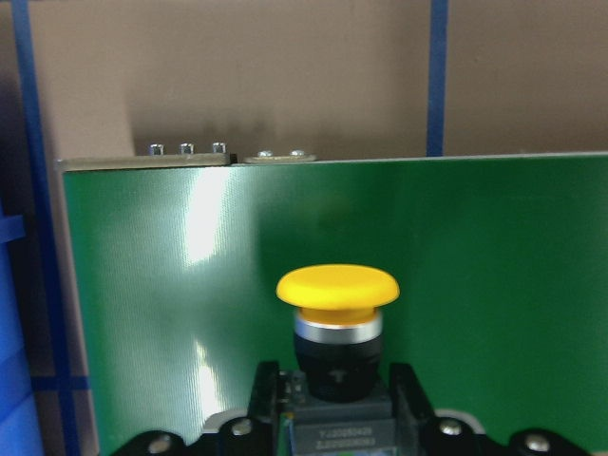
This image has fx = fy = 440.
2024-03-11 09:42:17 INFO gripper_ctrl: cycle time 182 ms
> Along the viewing direction, how far away is the spot at 120,305? Round it. Reply in plain English.
Roughly 21 centimetres.
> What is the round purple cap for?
The round cap is yellow, not purple.
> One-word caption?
Gripping
> Distance of the spot at 503,401 relative to the yellow-capped button at 337,288? Round it. Reply in plain English.
They're about 13 centimetres apart.
> quick q: the spot at 503,401 farther from cam than the yellow-capped button at 337,288? True or false?
True.
> From the camera, how far is the spot at 81,254? Round it. Reply in plain English.
The camera is 20 centimetres from the spot at 81,254.
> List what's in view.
A mushroom-shaped button held by a dark gripper, a green panel with metal pieces along its edge, blue lines on a brownish surface, and something blue at the left.
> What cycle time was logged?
The logged cycle time was 182 ms.
